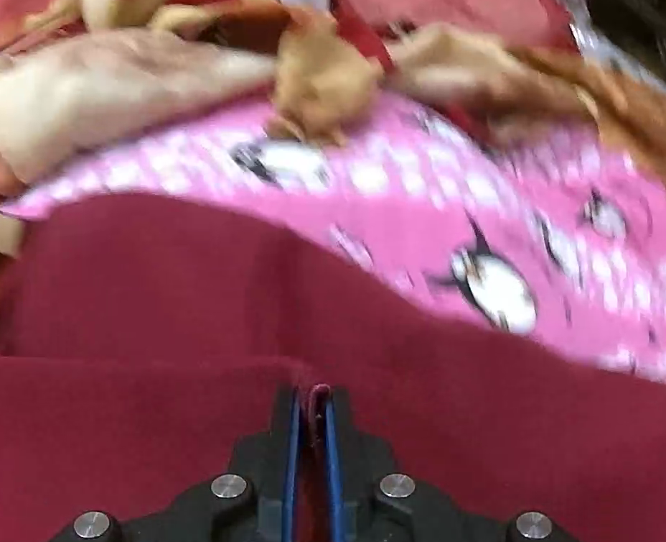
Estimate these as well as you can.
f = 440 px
Which one's nearer, the dark red garment seen at (170,379) or the spot at (420,75)? Answer: the dark red garment seen at (170,379)
how far away is the spot at (278,456) from the camera in this shot
Use cm. Roughly is fine. Answer: 8 centimeters
Give me the range from the camera to the spot at (296,200). Use cm. Roughly is fine. Answer: 21 centimeters
the spot at (555,382) or the spot at (286,218) nearer to camera Answer: the spot at (555,382)
In three-dimensional space, how far apart are the dark red garment seen at (170,379) and the spot at (362,392)? Use cm. Roughly is fine. Answer: 6 centimeters
The spot at (278,456) is how far from the spot at (291,283)? Use cm. Roughly is fine. Answer: 9 centimeters
Give the depth of the spot at (362,392) relative to the camera. Use cm. Roughly is fine. Answer: 14 centimeters
